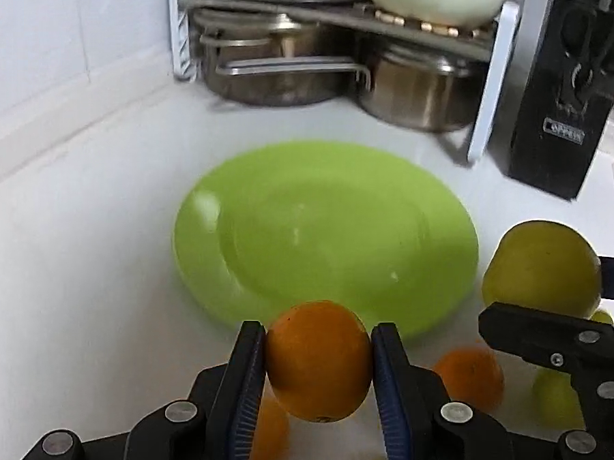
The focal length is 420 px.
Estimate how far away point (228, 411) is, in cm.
7.6
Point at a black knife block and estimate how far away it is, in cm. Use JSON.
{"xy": [559, 123], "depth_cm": 34.6}
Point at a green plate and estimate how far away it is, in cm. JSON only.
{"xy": [297, 221], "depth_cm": 32.3}
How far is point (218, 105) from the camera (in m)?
0.482
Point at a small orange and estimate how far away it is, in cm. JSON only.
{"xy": [316, 347], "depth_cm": 10.3}
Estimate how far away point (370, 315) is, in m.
0.250
